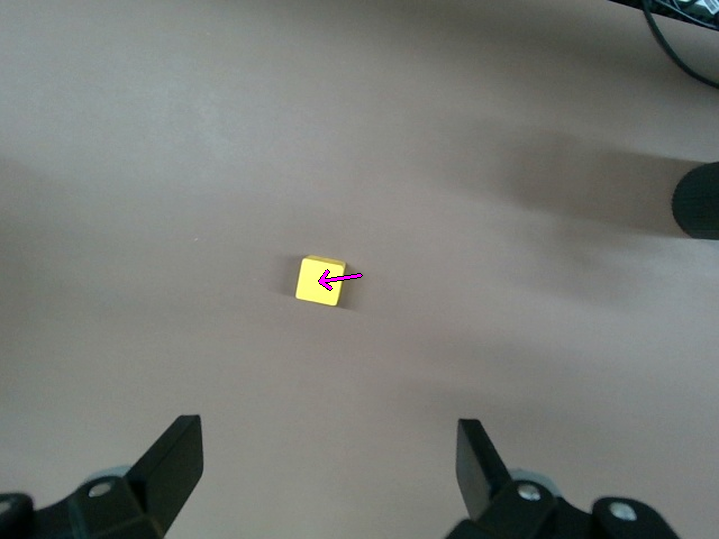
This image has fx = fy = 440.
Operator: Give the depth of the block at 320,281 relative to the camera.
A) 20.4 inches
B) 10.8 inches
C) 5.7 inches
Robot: A)
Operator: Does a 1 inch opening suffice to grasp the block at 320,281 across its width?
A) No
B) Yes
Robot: A)
